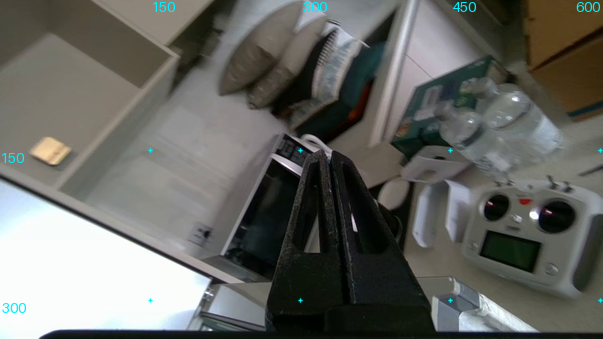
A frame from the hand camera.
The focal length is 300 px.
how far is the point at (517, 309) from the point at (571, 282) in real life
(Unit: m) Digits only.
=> 0.090
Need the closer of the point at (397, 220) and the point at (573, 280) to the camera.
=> point at (573, 280)
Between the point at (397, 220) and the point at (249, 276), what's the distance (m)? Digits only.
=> 0.512
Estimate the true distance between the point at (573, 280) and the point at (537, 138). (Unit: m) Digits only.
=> 0.248
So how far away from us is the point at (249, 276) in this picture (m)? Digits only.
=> 0.985
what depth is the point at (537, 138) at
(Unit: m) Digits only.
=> 0.526
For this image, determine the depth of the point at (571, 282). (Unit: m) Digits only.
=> 0.393
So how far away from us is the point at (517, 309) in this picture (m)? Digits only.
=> 0.451
